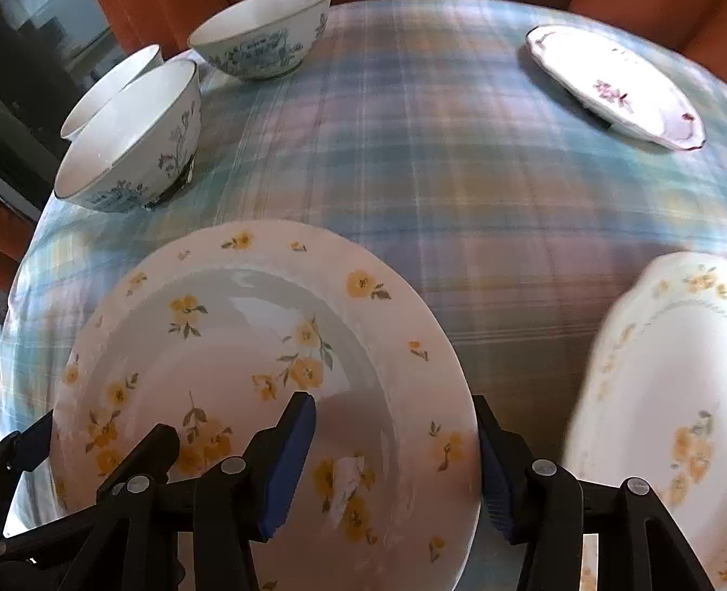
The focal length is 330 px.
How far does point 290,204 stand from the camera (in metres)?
0.187

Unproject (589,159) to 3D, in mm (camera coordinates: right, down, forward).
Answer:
(151, -96, 176)

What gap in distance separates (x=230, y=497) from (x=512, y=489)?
6.5cm

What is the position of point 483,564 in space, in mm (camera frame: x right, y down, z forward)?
(53, 122, 108)

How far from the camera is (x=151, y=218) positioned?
0.670 ft

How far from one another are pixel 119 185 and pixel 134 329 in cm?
8.4

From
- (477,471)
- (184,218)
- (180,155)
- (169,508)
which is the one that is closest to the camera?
(169,508)

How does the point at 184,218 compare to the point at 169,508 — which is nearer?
the point at 169,508

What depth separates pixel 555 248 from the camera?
0.157 metres

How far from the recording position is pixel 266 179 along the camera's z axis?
197 millimetres

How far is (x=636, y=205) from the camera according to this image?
15.9cm

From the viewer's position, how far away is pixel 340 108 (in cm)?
21.4

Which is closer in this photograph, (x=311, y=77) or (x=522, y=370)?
(x=522, y=370)

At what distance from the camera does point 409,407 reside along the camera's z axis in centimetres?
9.4

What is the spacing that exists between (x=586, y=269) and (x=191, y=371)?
0.205 metres

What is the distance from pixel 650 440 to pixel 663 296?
2.85 inches

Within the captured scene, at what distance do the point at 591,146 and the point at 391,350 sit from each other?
21.0 centimetres

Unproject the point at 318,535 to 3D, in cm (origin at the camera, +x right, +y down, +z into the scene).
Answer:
(-1.9, 8.9, 10.1)

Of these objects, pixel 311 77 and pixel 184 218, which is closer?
pixel 184 218

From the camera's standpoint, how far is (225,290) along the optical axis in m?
0.134

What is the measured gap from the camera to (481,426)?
0.291 feet

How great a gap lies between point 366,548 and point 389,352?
0.229 feet

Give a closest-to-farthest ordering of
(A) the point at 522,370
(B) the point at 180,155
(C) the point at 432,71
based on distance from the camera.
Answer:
(A) the point at 522,370 → (B) the point at 180,155 → (C) the point at 432,71
